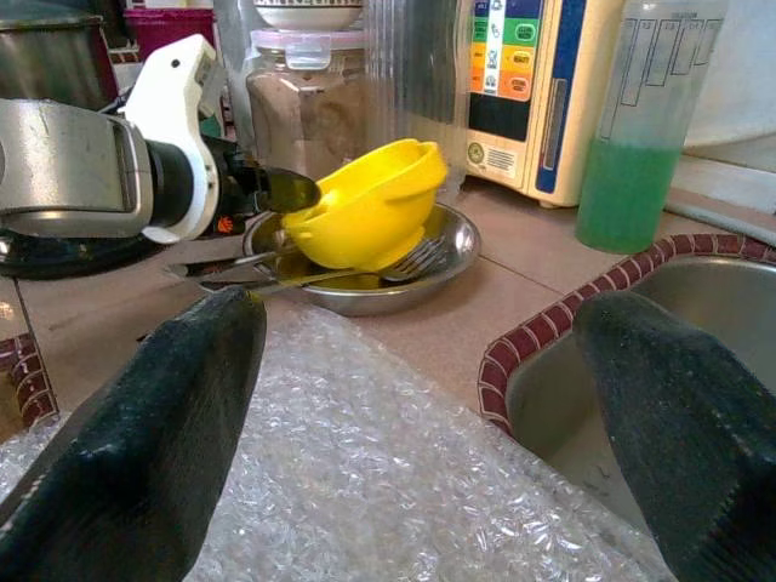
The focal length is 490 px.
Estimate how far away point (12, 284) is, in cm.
34.0
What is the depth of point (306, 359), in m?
0.240
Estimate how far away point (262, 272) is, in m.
0.312
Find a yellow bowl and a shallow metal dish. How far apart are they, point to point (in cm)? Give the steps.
Yellow bowl: pixel (376, 205), depth: about 28.4 cm
Shallow metal dish: pixel (357, 296), depth: about 28.3 cm
Offset in the image plane: about 5.4 cm
Depth offset = 28.4 - 28.3 = 0.1 cm
Straight-line distance = sqrt(offset in the image plane^2 + depth offset^2) = sqrt(5.4^2 + 0.1^2) = 5.4 cm
